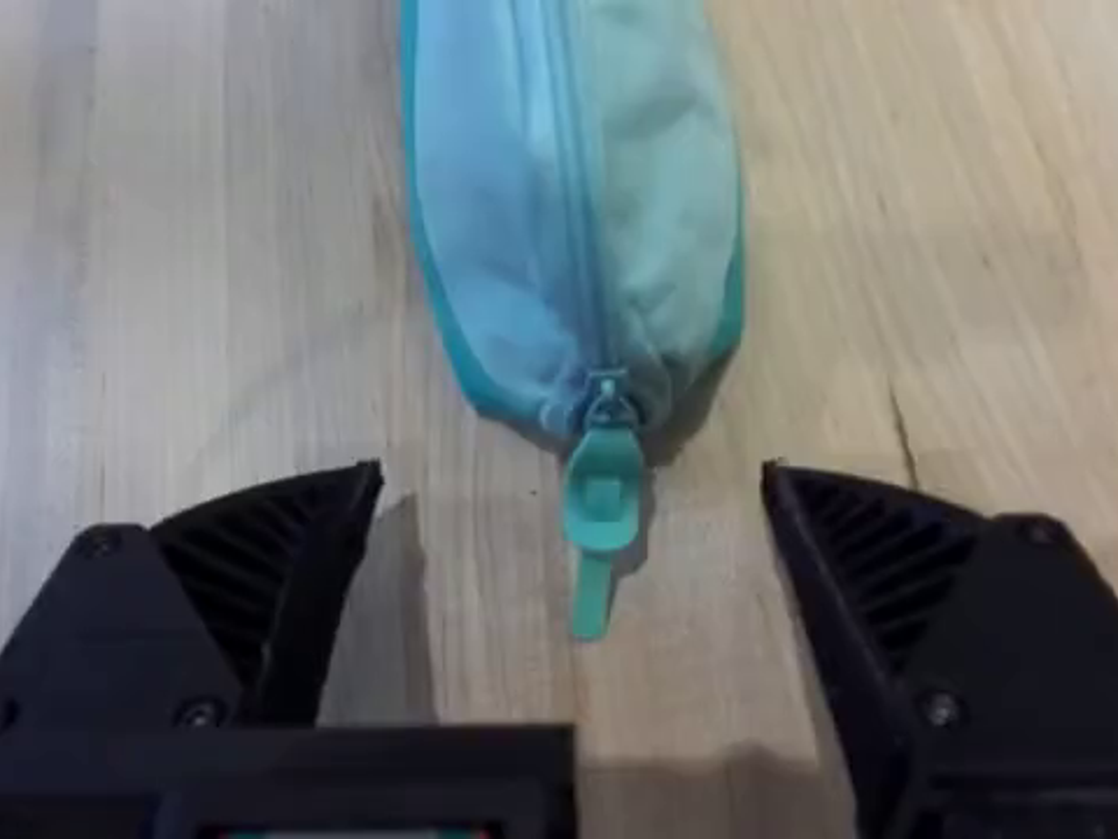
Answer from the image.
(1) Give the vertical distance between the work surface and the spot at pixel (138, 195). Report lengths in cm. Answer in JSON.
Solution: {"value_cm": 0.0}
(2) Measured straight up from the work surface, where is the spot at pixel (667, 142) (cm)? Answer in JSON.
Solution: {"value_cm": 5.2}
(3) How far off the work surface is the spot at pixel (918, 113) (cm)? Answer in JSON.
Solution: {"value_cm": 0.0}
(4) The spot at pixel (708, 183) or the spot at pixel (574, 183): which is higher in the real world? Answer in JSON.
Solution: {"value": "spot at pixel (574, 183)"}
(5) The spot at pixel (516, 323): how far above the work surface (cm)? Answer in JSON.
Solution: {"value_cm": 4.6}
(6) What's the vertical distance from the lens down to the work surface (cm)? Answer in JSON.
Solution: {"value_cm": 22.2}
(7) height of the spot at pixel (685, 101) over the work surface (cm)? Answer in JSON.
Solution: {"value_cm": 5.0}
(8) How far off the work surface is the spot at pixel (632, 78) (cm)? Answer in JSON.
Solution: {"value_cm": 6.2}
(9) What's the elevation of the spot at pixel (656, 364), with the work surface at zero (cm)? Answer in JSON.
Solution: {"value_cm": 4.6}
